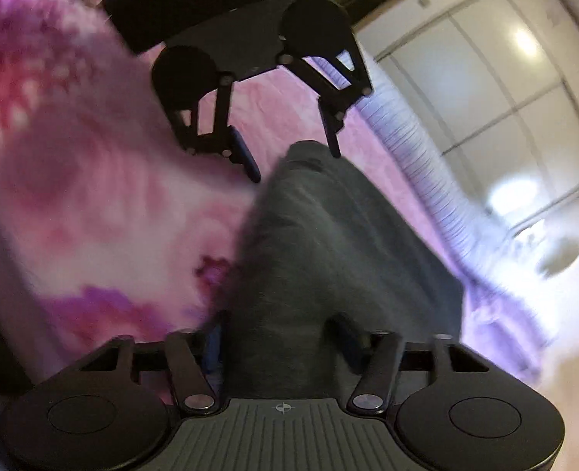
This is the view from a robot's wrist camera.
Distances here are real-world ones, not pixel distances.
Q1. I'm wondering how far the spot at pixel x=516, y=354 is from the spot at pixel x=506, y=214. Roughly is fine.
A1. 1215 mm

Q2. Would you say the spot at pixel x=216, y=64 lies more than 70 mm from where the camera is? (yes/no)
A2. Yes

Q3. Where along the depth axis is the spot at pixel x=352, y=44, counting from the camera? Roughly is fine.
A3. 143 mm

Q4. Can you see whether the spot at pixel x=442, y=92 or the spot at pixel x=199, y=380 is farther from the camera?
A4. The spot at pixel x=442, y=92

